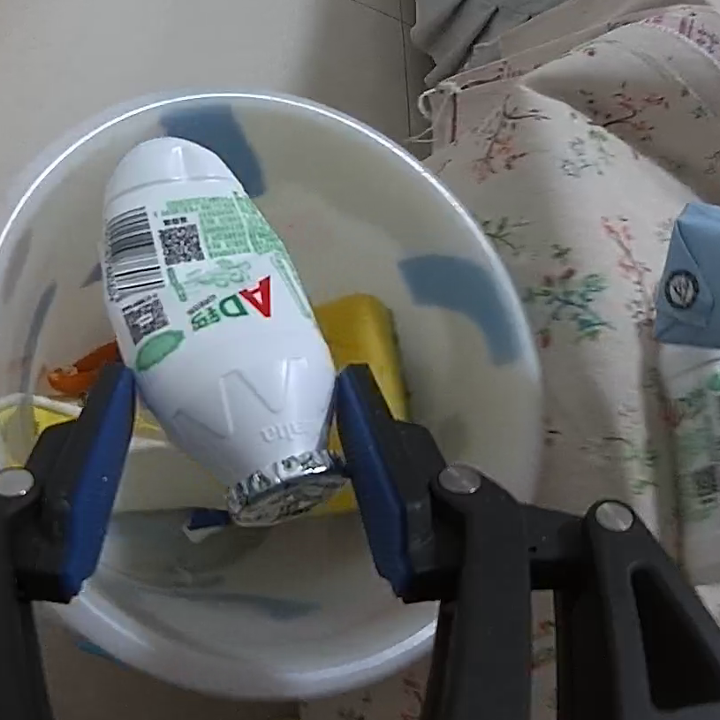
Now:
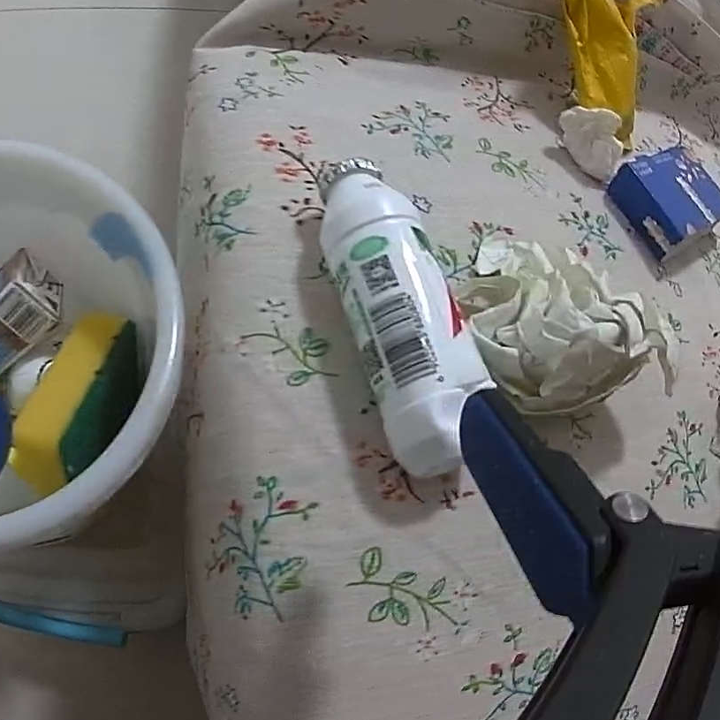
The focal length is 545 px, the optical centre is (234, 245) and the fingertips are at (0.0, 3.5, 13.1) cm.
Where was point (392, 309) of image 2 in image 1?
out of view
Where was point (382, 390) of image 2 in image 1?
[708, 509]
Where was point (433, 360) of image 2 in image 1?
out of view
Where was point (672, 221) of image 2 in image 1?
out of view
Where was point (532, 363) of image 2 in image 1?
out of view
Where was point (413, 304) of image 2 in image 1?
out of view
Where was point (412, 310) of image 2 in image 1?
out of view
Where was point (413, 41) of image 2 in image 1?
[678, 155]
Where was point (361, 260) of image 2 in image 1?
[718, 391]
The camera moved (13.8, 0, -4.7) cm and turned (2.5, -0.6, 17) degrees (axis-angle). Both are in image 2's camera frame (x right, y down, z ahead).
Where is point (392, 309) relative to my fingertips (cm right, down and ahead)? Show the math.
Same point in image 1: out of view, so can't triangulate
Depth by eye ≈ 16.1 cm
Right of the camera ≈ 4.8 cm
Down from the camera ≈ 2.0 cm
Offset = (right, down, depth) - fingertips = (4.8, 2.0, 16.1) - (0.0, 3.5, 13.1) = (4.8, -1.5, 3.0) cm
Between the fingers? no
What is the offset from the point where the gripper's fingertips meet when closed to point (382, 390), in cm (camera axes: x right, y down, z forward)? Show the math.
Same point in image 1: (708, 509)
Lens distortion: too large to triangulate
Depth by eye ≈ 15.6 cm
Right of the camera ≈ 4.5 cm
Down from the camera ≈ 4.4 cm
Offset = (right, down, depth) - fingertips = (4.5, 4.4, 15.6) - (0.0, 3.5, 13.1) = (4.5, 0.9, 2.5) cm
Between the fingers? no
